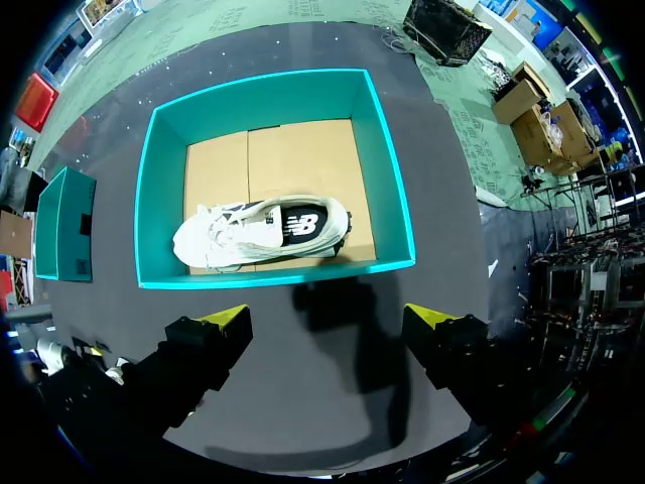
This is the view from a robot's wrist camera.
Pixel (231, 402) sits 30.8 centimetres from the camera.
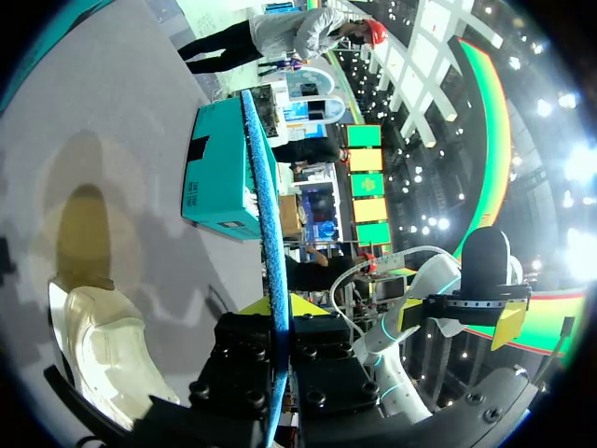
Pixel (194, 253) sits 39.3 centimetres from the camera.
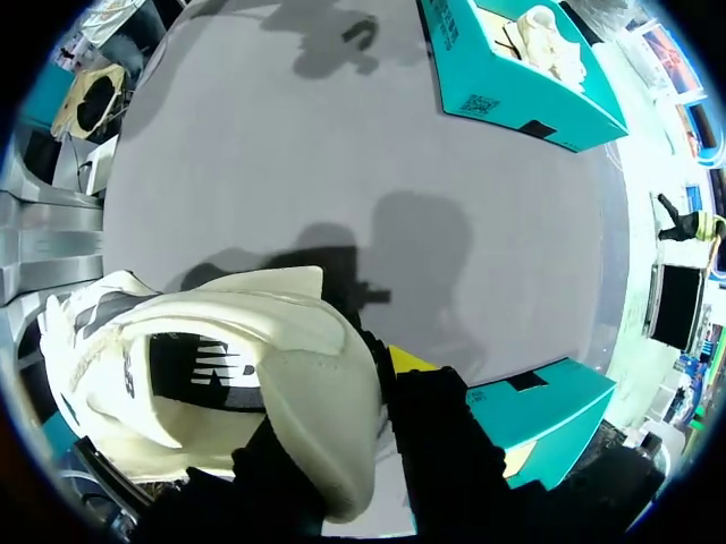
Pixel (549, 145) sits 28.6 centimetres from the camera.
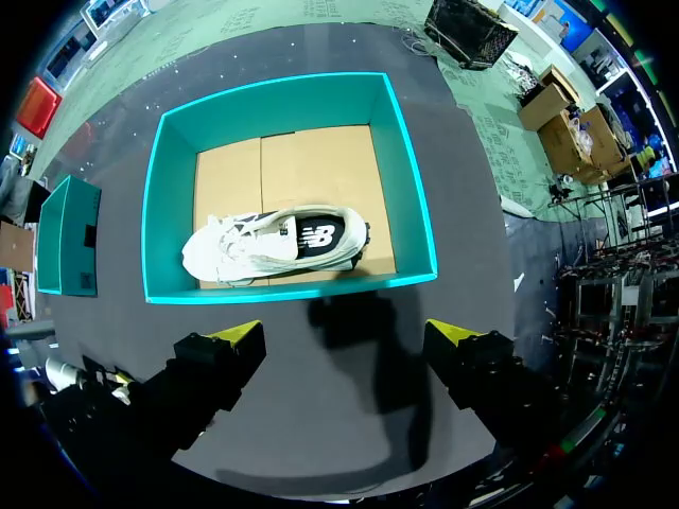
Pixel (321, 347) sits 34.5 centimetres from the camera.
